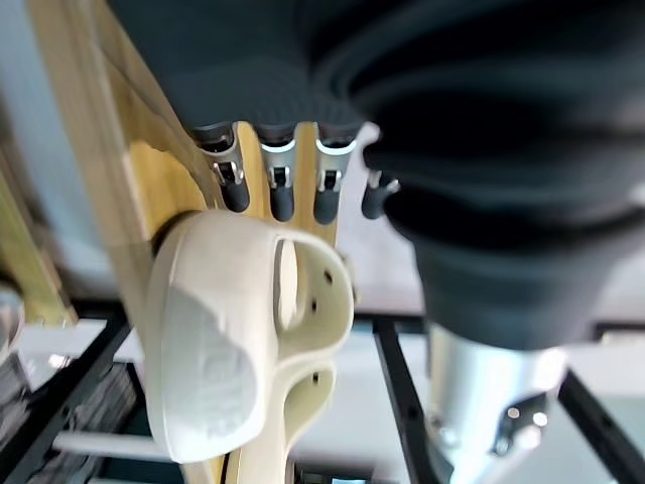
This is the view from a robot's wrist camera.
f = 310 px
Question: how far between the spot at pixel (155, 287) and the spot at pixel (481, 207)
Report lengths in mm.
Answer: About 104 mm

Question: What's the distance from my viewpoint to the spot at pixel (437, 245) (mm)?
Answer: About 71 mm

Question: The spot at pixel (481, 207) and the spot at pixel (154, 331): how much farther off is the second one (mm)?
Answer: About 46 mm

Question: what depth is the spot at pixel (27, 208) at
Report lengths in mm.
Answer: About 225 mm

